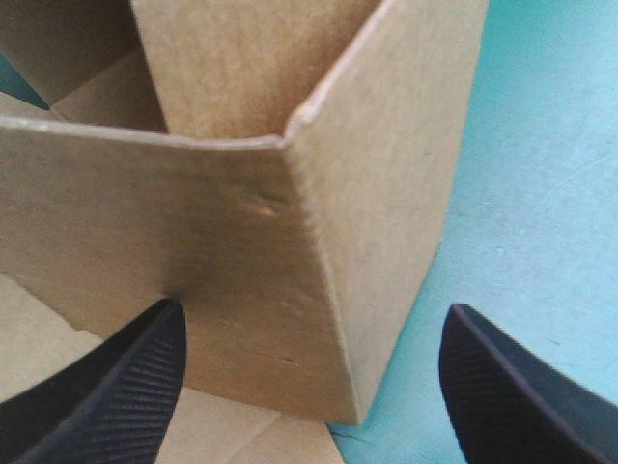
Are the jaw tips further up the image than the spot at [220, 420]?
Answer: Yes.
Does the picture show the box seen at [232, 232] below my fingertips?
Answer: No.
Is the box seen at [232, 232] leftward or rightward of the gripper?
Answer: Left.
